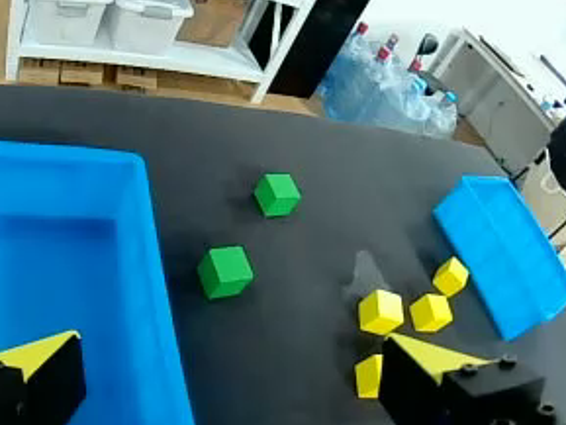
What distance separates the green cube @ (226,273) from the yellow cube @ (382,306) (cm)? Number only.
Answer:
15.1
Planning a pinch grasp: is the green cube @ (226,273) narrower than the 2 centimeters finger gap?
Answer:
no
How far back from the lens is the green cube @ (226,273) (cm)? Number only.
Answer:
31.2
